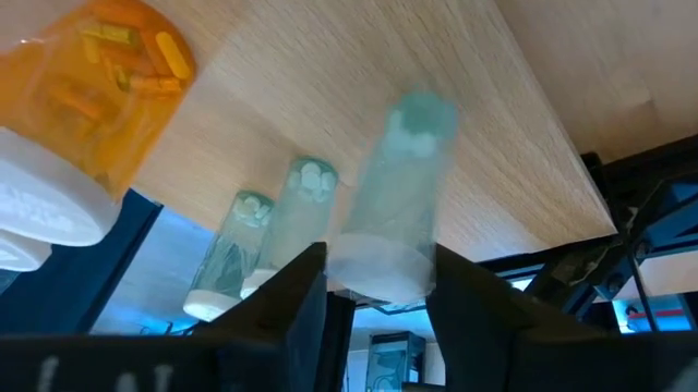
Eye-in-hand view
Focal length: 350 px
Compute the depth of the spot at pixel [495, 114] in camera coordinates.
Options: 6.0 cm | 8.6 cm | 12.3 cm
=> 12.3 cm
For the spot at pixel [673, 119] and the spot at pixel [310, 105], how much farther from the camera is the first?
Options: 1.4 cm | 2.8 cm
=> 2.8 cm
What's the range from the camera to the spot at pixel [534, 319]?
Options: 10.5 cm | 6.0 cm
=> 6.0 cm
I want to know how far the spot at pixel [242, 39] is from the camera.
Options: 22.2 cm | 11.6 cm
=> 11.6 cm
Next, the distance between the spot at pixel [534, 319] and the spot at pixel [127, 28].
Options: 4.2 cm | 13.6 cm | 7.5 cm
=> 13.6 cm
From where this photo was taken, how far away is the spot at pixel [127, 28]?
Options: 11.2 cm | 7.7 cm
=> 11.2 cm
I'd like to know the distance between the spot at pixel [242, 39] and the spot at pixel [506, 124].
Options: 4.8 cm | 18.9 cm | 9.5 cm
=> 9.5 cm
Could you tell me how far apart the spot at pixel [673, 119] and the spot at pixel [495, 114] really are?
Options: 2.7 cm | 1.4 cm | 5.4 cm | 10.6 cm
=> 10.6 cm
